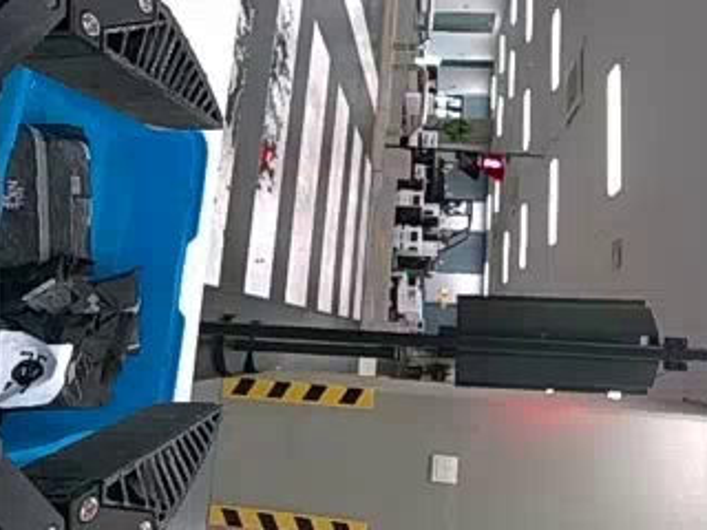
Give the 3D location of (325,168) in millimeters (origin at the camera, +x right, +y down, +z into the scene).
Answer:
(-239, -871, 4378)

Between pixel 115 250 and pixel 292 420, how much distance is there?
2.087 meters

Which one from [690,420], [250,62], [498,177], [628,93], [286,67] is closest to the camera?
[690,420]

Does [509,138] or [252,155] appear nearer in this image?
[252,155]

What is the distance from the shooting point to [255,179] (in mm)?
2828

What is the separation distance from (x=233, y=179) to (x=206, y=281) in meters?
0.561

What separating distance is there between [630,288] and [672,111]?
1455 millimetres

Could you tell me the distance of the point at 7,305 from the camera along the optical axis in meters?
0.376

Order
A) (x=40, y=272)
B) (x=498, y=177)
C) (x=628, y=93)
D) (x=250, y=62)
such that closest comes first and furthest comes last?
1. (x=40, y=272)
2. (x=250, y=62)
3. (x=628, y=93)
4. (x=498, y=177)

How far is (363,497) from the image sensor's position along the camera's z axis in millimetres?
2333

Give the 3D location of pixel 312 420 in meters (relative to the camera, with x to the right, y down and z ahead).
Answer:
(-0.199, 0.780, 2.433)

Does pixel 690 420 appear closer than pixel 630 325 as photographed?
No

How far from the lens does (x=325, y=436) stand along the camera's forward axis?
2.408m

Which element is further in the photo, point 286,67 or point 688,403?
point 286,67

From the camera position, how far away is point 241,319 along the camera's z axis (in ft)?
9.090

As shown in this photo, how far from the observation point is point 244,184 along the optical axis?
8.842 ft

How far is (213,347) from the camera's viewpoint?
2445 millimetres

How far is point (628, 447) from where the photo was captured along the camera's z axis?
7.077 ft

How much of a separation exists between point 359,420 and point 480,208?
7194 millimetres

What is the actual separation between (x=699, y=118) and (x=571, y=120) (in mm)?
3254

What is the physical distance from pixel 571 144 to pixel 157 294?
635.2 centimetres

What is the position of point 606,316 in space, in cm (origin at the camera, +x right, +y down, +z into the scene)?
(92.0, 18.9, 166.3)

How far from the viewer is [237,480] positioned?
2.449m
